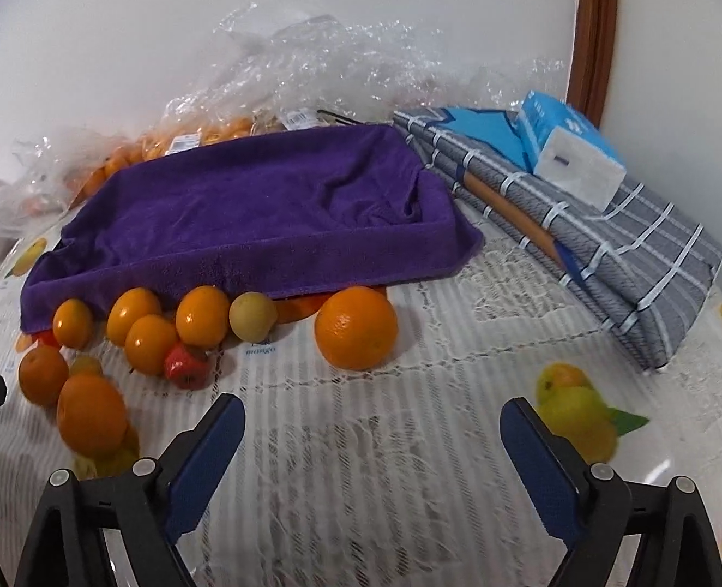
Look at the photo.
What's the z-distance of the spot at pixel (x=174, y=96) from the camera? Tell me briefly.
The spot at pixel (x=174, y=96) sits 389 millimeters from the camera.

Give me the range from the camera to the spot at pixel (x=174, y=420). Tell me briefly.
The spot at pixel (x=174, y=420) is at a depth of 146 millimeters.

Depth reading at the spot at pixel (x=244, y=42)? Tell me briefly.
The z-distance from the camera to the spot at pixel (x=244, y=42) is 366 millimeters.

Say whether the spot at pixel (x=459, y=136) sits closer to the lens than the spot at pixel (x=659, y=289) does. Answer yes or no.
no

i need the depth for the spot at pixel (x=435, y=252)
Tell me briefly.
The spot at pixel (x=435, y=252) lies at roughly 197 millimeters from the camera.

